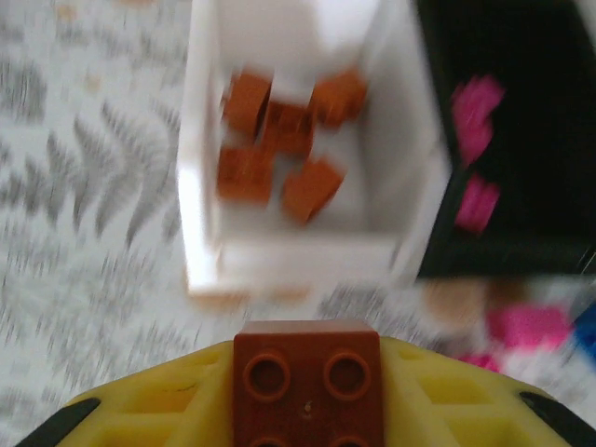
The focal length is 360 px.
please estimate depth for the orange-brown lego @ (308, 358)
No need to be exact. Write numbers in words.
Seventy-seven millimetres
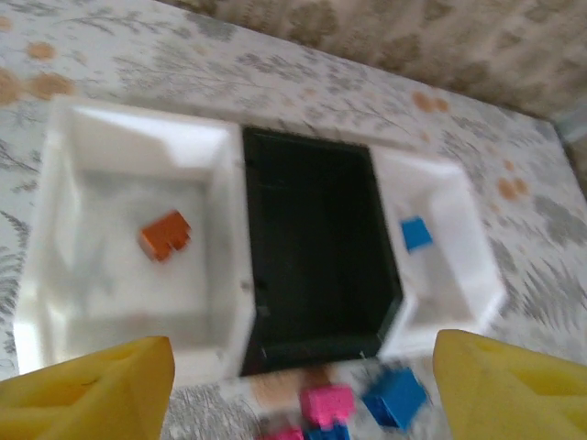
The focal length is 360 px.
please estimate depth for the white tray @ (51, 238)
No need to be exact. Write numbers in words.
One hundred ninety-five millimetres
